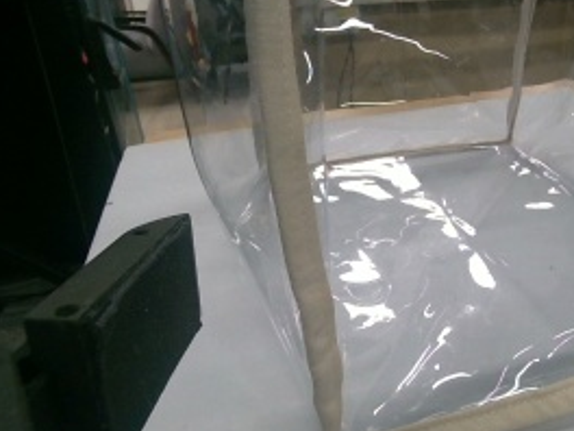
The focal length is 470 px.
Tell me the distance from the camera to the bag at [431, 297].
About 22.0 cm
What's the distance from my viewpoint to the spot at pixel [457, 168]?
About 34.5 cm
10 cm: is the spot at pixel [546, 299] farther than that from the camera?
Yes
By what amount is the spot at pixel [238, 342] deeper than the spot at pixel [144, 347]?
About 13.5 cm
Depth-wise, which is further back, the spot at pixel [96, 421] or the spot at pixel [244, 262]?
The spot at pixel [244, 262]
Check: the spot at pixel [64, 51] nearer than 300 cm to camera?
Yes
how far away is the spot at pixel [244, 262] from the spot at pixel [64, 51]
About 120.6 cm
